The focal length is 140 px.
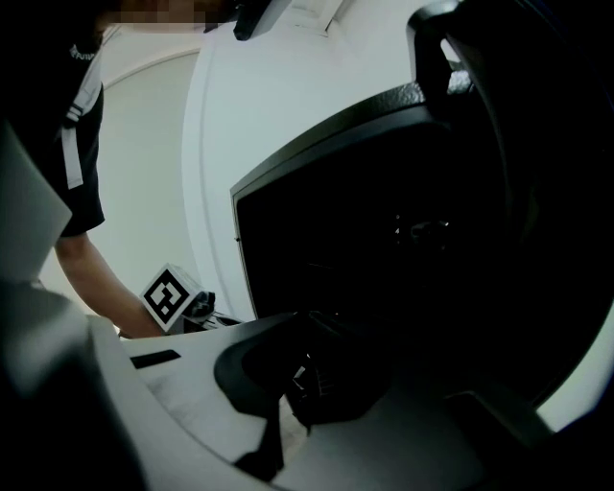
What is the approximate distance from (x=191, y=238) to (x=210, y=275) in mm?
198

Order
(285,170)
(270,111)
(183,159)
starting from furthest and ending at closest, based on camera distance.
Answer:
(270,111) > (183,159) > (285,170)

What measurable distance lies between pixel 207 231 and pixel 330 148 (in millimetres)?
682

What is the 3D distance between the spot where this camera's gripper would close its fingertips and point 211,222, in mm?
670

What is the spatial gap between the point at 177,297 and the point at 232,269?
54.6cm

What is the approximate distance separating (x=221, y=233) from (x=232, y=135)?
0.481m

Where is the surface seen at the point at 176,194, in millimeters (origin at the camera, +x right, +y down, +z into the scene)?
(-604, -219, 509)

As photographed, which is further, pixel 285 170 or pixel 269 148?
pixel 269 148

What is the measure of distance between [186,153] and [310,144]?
75.8 centimetres

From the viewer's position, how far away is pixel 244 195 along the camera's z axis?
0.773 ft

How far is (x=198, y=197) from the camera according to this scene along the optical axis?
55.3 cm

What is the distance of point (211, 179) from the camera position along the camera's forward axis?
56.6cm

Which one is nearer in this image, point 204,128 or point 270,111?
point 204,128

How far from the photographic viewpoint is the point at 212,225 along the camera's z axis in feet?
1.957

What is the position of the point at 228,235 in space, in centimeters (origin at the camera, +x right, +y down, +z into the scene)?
(-37.1, -3.1, 62.9)

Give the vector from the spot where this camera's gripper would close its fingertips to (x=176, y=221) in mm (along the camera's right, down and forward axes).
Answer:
(-600, -150, 421)

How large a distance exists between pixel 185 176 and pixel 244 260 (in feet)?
1.940

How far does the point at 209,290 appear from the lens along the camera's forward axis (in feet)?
2.016

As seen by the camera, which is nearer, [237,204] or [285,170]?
[285,170]

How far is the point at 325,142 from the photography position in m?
0.110

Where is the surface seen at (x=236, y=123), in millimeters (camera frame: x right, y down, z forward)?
(-355, -591, 556)

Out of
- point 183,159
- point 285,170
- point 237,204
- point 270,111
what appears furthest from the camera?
point 270,111

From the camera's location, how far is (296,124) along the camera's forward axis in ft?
2.134

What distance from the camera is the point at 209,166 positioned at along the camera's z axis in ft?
1.814

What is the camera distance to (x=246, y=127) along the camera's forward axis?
1.888 feet
